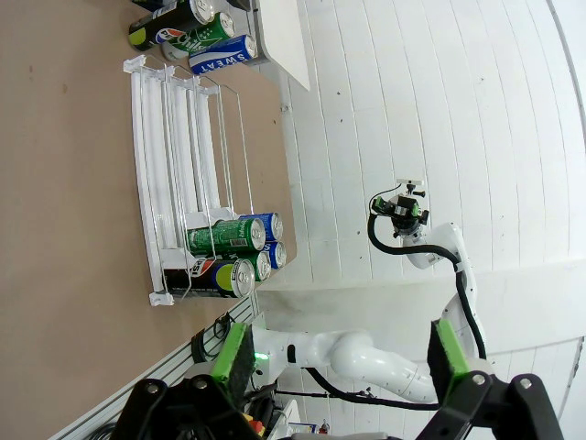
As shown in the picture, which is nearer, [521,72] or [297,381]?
[521,72]

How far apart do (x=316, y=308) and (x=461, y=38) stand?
1923mm

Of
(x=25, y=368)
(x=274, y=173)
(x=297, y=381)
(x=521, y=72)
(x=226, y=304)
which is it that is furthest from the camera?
(x=297, y=381)

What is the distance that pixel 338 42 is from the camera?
181.1 cm

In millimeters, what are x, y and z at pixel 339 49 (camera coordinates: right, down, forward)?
(285, -1066, 1818)

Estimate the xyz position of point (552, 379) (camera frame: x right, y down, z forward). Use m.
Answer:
(1.760, 1.051, 1.561)

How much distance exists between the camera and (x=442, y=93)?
166.6 centimetres

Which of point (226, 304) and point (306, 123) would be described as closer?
point (226, 304)

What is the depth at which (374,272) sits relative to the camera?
193.0 cm

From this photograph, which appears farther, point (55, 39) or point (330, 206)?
point (330, 206)

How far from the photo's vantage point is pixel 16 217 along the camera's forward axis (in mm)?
266

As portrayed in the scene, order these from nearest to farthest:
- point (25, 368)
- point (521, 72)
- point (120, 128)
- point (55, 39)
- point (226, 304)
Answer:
point (25, 368), point (55, 39), point (120, 128), point (226, 304), point (521, 72)

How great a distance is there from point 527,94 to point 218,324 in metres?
2.004

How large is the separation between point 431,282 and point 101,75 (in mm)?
1881

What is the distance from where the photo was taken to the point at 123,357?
0.394 meters

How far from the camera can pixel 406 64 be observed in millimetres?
1706

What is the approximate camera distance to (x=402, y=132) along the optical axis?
177.3 cm

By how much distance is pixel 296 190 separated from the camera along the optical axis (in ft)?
6.722

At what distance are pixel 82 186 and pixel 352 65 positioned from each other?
1816 mm

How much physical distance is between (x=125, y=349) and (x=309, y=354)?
615 millimetres

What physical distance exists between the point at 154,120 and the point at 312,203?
1582 mm

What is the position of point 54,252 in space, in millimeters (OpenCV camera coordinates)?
(-274, 32, 313)

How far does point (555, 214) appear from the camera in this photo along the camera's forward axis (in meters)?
1.521
